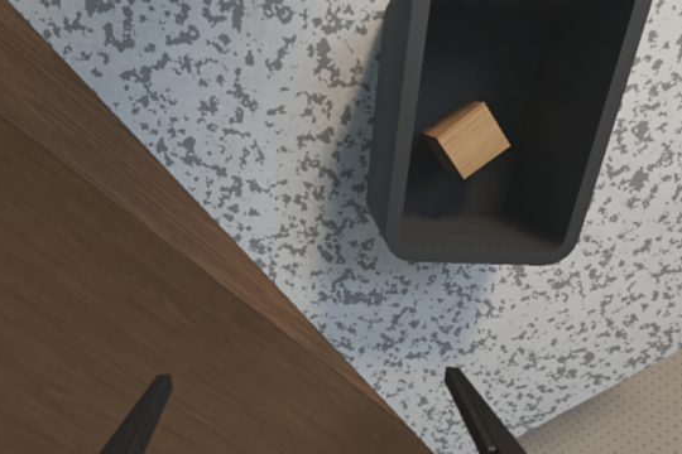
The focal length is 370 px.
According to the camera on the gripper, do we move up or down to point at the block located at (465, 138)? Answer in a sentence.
Judging by the wrist camera, the tool tip reaches alignment with the block located at (465, 138) by moving up.
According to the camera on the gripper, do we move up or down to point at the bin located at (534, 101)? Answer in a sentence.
Judging by the wrist camera, the tool tip reaches alignment with the bin located at (534, 101) by moving up.
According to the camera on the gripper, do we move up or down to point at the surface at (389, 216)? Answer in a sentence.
Judging by the wrist camera, the tool tip reaches alignment with the surface at (389, 216) by moving up.
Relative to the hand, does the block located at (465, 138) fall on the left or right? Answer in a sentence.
Aligning the TCP with the block located at (465, 138) requires a shift to the right.
